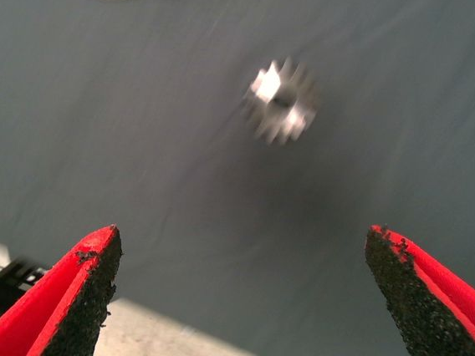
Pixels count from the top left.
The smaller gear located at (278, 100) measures 2 in across.
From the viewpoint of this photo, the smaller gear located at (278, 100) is 10 in away.
